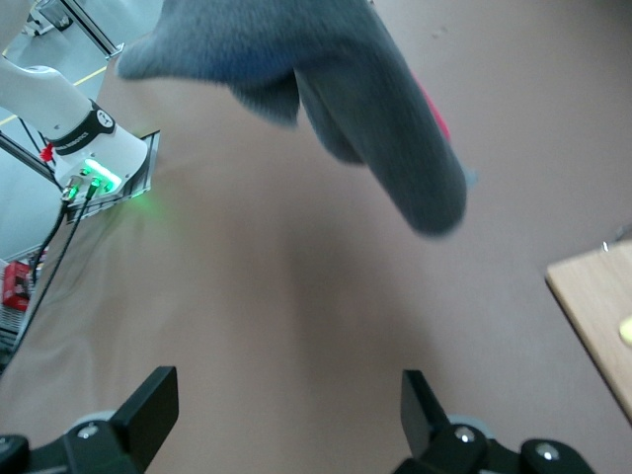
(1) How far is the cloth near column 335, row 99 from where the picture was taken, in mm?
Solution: approximately 204 mm
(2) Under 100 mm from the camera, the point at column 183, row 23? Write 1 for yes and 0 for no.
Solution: 0
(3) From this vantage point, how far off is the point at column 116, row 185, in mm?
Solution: approximately 834 mm
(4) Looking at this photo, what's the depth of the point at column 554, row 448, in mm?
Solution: approximately 95 mm
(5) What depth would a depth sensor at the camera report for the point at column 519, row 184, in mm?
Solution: approximately 492 mm
